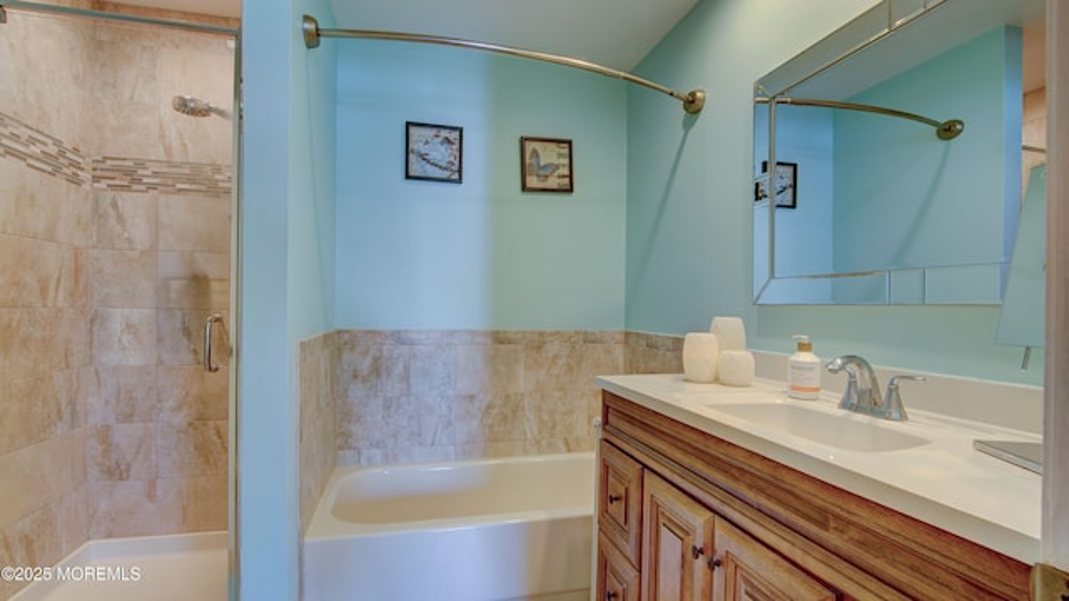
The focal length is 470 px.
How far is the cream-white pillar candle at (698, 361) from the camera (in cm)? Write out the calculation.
Endpoints: (701, 332), (701, 383)
Real span: about 16.2 cm
Apparent span = 383 - 332 = 51 px
Distance from the camera = focal length * real span / apparent span = 470 * 16.2 / 51 = 149.3 cm
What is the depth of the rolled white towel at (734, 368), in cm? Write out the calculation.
Endpoints: (717, 368), (755, 368)
Real span: about 11.4 cm
Apparent span = 755 - 717 = 38 px
Distance from the camera = focal length * real span / apparent span = 470 * 11.4 / 38 = 141.0 cm
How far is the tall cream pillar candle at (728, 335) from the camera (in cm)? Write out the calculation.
Endpoints: (709, 331), (745, 331)
Real span: about 11.6 cm
Apparent span = 745 - 709 = 36 px
Distance from the camera = focal length * real span / apparent span = 470 * 11.6 / 36 = 151.4 cm
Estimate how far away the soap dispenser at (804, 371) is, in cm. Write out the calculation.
Endpoints: (807, 335), (802, 399)
Real span: about 16.3 cm
Apparent span = sqrt((807 - 802)^2 + (399 - 335)^2) = 64 px
Distance from the camera = focal length * real span / apparent span = 470 * 16.3 / 64 = 119.7 cm
